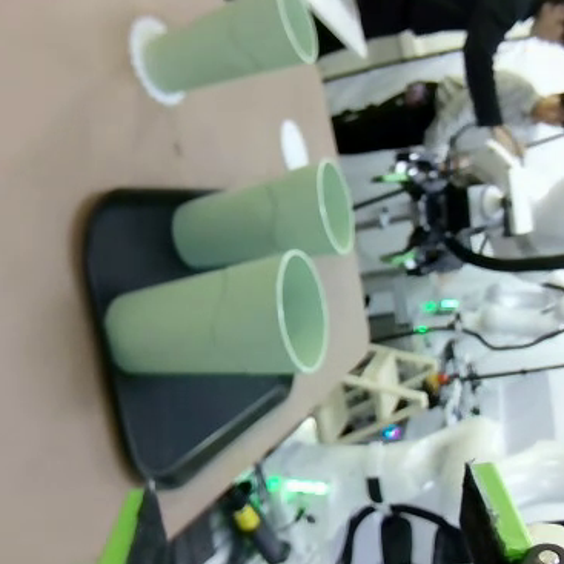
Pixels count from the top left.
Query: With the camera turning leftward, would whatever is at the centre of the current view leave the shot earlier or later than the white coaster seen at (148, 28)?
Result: earlier
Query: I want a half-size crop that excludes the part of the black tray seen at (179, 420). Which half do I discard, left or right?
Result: left
